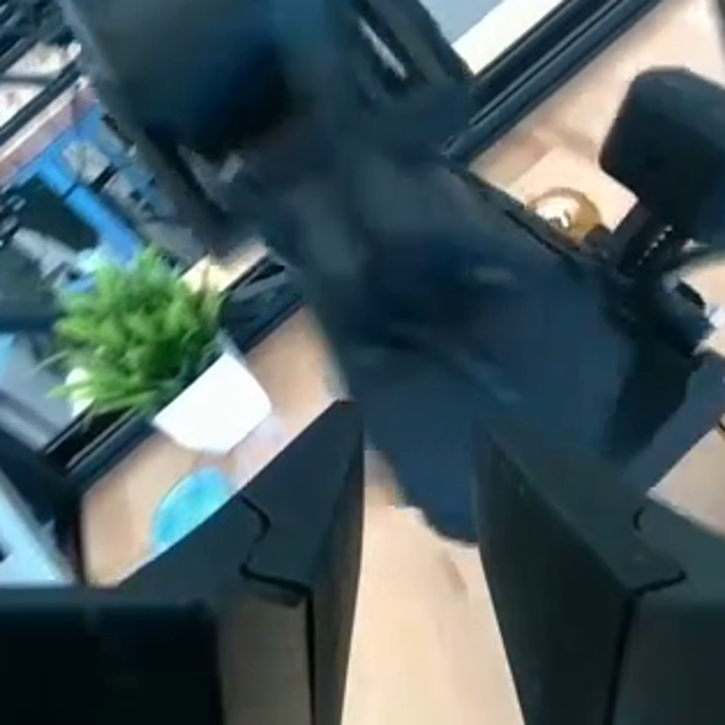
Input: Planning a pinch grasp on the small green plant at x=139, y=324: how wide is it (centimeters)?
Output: Something like 10.4 cm.
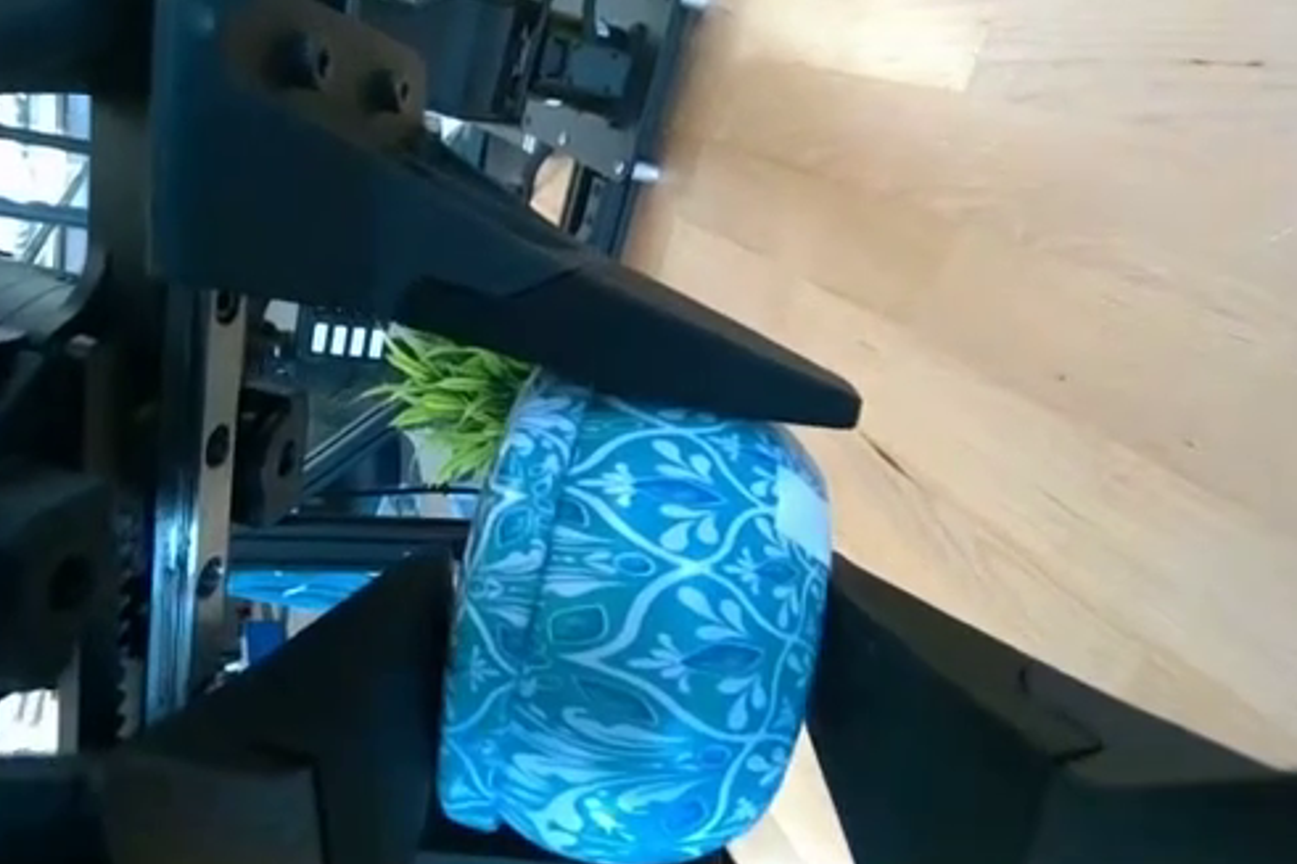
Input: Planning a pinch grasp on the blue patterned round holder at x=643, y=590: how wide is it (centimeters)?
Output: Something like 3.8 cm.
